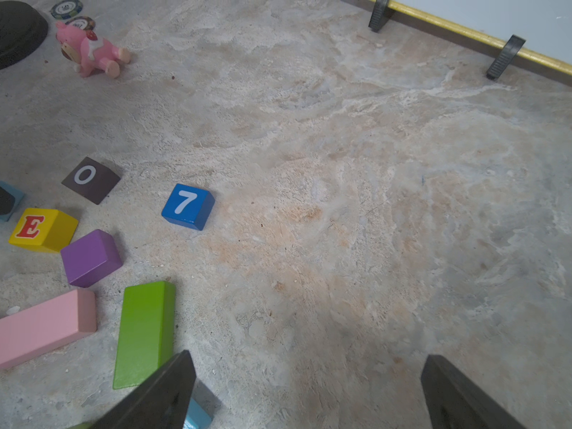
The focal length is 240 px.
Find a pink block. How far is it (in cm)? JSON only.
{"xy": [58, 321], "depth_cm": 16.9}
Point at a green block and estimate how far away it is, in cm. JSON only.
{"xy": [146, 327], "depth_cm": 16.4}
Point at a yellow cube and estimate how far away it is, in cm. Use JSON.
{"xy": [43, 231], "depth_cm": 19.1}
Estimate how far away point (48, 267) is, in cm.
20.2
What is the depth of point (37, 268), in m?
0.202
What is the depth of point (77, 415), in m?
0.159
